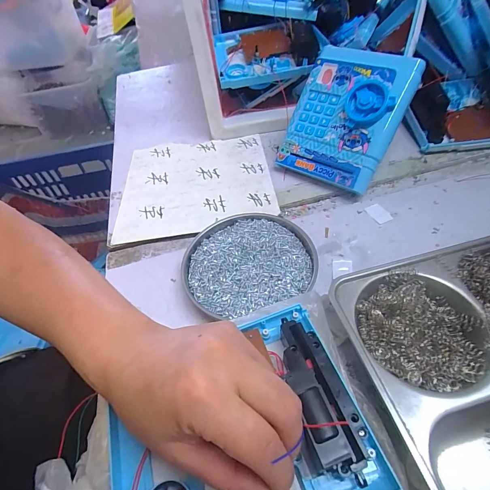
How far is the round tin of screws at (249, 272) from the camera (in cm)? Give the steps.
Edge pixels: (181, 266), (318, 266)
Actual span ≈ 14.6 cm
Span in pixels = 318 − 181 = 137 px
Focal length ≈ 310 px
Depth = focal length × actual span ÷ span in pixels = 310 × 14.6 ÷ 137 = 33.0 cm
